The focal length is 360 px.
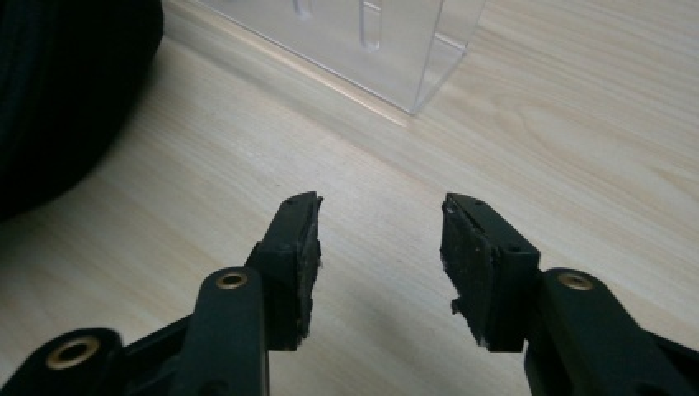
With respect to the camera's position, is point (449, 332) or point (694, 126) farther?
point (694, 126)

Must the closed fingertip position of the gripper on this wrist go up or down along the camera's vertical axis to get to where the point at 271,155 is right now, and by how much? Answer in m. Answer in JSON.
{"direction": "up", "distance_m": 0.026}

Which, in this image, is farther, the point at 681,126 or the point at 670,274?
the point at 681,126

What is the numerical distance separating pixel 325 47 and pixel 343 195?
0.261 feet

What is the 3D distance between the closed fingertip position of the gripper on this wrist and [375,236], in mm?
40

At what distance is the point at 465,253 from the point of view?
85 mm

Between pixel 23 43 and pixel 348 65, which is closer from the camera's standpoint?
pixel 23 43

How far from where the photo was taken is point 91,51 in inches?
5.84

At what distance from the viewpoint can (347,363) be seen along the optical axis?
127 millimetres

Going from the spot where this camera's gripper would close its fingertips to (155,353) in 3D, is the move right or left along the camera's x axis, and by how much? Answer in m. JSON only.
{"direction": "left", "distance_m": 0.042}

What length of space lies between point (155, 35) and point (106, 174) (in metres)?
0.080

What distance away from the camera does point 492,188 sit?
164mm

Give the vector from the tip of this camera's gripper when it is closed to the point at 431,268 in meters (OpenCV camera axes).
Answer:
(0.024, 0.022, 0.033)

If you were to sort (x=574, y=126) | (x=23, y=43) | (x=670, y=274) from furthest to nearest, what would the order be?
(x=574, y=126)
(x=670, y=274)
(x=23, y=43)

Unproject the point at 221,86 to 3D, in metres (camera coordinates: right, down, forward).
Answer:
(-0.067, -0.059, 0.189)

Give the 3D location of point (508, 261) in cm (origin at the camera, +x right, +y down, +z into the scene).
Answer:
(3.1, 1.2, 6.9)

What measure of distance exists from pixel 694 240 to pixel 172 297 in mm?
220

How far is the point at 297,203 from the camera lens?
94 millimetres

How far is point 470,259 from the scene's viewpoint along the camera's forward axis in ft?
0.268

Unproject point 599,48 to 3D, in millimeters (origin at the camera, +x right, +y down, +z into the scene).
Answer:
(152, -90, 216)

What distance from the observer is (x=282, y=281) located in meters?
0.073

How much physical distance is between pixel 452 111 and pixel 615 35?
13.2cm

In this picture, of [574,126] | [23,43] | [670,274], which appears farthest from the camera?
[574,126]

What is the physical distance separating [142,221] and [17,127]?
0.170ft

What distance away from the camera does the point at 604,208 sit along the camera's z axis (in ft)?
0.530

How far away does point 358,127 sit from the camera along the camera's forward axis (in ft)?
0.587
